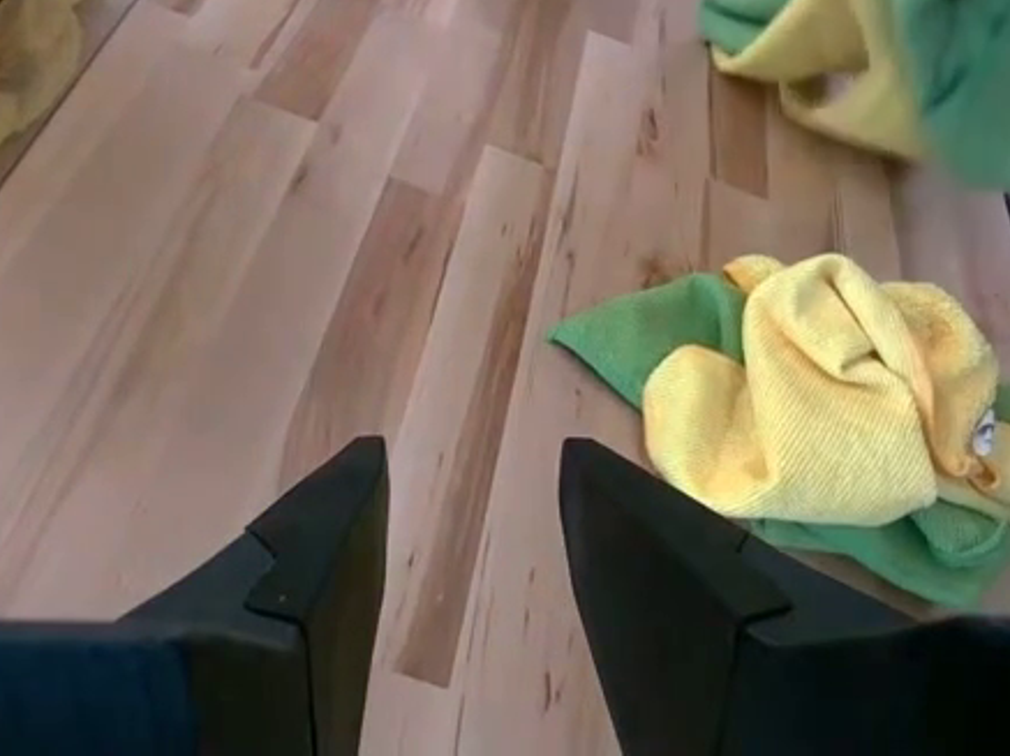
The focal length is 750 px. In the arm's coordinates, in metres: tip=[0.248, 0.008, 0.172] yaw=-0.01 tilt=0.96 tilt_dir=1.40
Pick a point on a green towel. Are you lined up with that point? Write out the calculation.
Green towel: pixel (941, 551)
Going straight down, the gripper lands at: (328, 695)
Offset right in the picture ≈ 0.249 m
Offset up in the picture ≈ 0.057 m
Picture right, in the arm's axes = (cos(yaw), sin(yaw)) = (cos(-0.01), sin(-0.01)) = (1.000, -0.010)
Picture up, in the arm's axes = (-sin(yaw), cos(yaw)) = (0.010, 1.000)
Move = offset right * picture right + offset up * picture up = 0.249 * (1.000, -0.010) + 0.057 * (0.010, 1.000) = (0.250, 0.055) m
New position = tip + move = (0.248, 0.008) + (0.250, 0.055) = (0.498, 0.063) m
Length of the move = sqrt(0.250^2 + 0.055^2) = 0.256 m
Lined up (within 0.02 m)? 0.256 >= 0.02, so no
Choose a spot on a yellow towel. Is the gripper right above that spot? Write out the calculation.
Yellow towel: pixel (817, 435)
Going straight down, the gripper lands at: (328, 695)
Offset right in the picture ≈ 0.182 m
Offset up in the picture ≈ 0.091 m
Picture right, in the arm's axes = (cos(yaw), sin(yaw)) = (cos(-0.01), sin(-0.01)) = (1.000, -0.010)
Picture up, in the arm's axes = (-sin(yaw), cos(yaw)) = (0.010, 1.000)
Move = offset right * picture right + offset up * picture up = 0.182 * (1.000, -0.010) + 0.091 * (0.010, 1.000) = (0.183, 0.089) m
New position = tip + move = (0.248, 0.008) + (0.183, 0.089) = (0.431, 0.097) m
Length of the move = sqrt(0.183^2 + 0.089^2) = 0.203 m
Lined up (within 0.02 m)? 0.203 >= 0.02, so no
